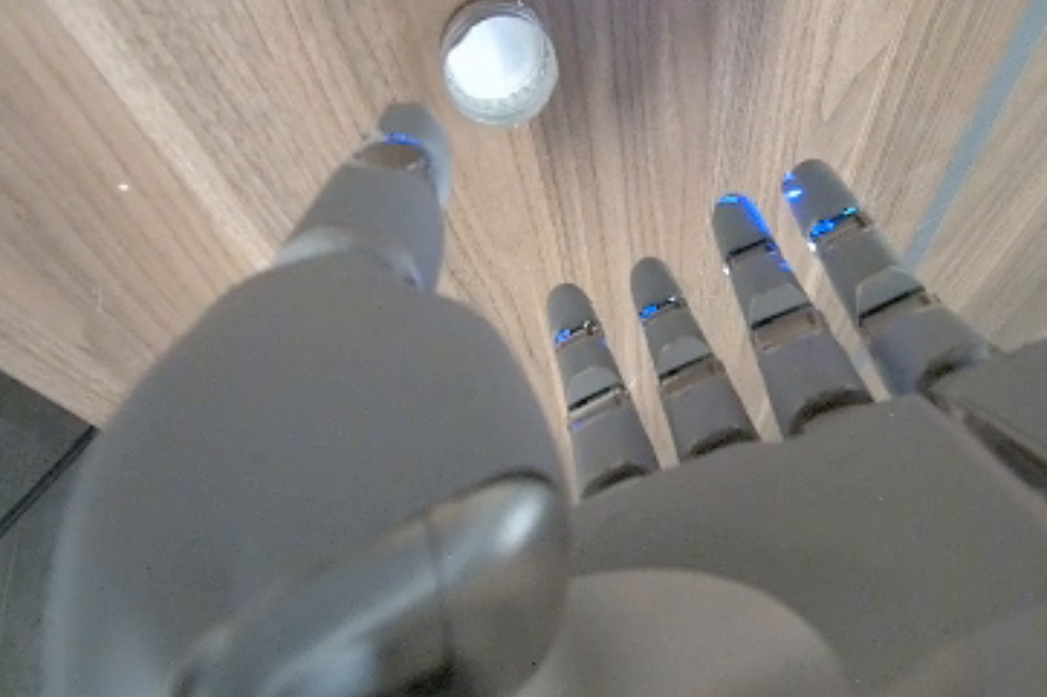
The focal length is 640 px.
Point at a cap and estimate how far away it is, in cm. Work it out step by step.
Pixel: (498, 62)
Edges: (441, 60), (556, 60)
Span in the image = 556 − 441 = 115 px
Actual span ≈ 3.7 cm
Distance = focal length × actual span / span in the image = 640 × 3.7 / 115 = 20.6 cm
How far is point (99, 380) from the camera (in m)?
0.274
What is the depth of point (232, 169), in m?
0.218
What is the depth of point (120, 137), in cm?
19.7
